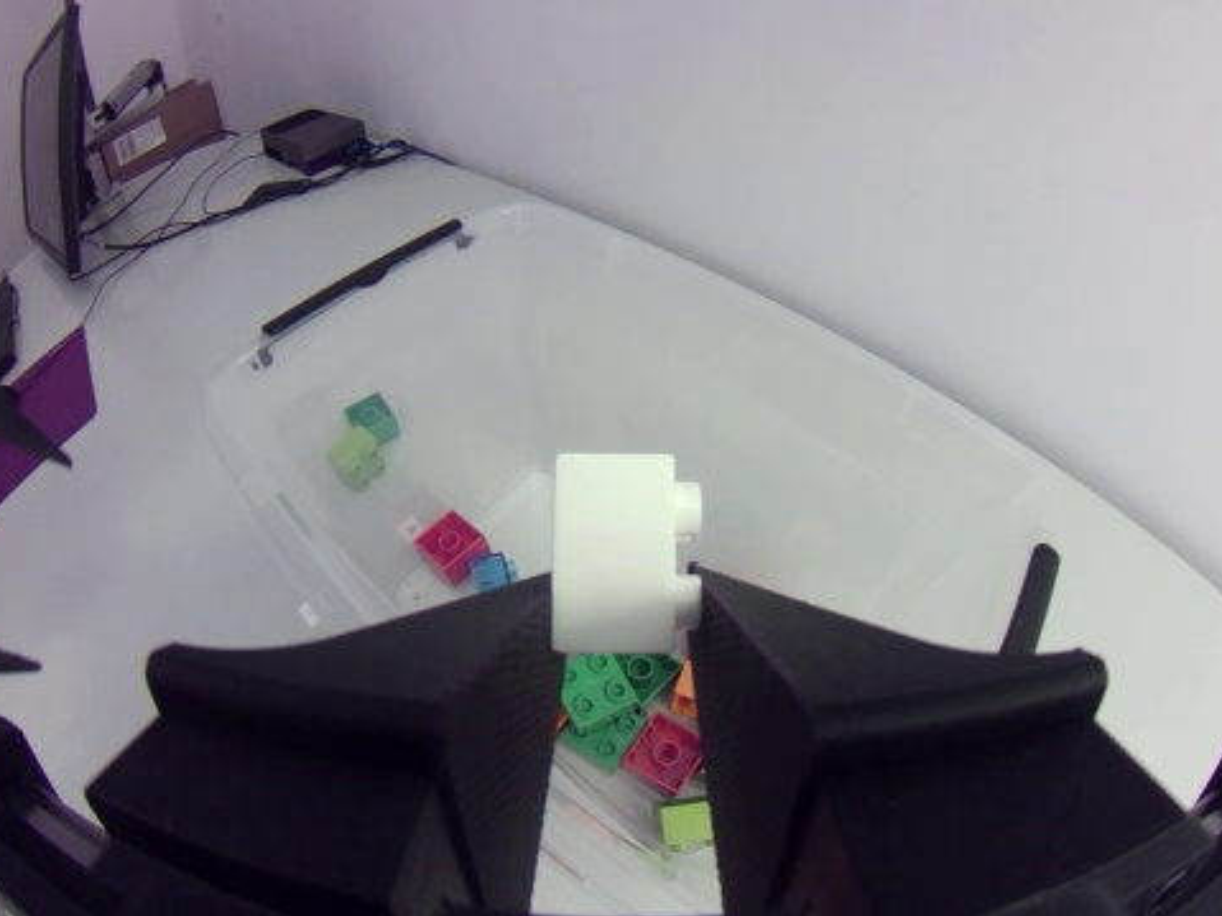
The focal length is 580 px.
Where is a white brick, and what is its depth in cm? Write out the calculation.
Location: (613, 547)
Edges: (626, 455), (626, 654)
Size in pixels = 654 - 455 = 199 px
True size ~ 3.3 cm
Depth = focal length * true size / size in pixels = 580 * 3.3 / 199 = 9.6 cm
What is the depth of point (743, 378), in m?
0.239
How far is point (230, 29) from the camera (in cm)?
102.1
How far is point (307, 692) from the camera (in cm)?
3.7
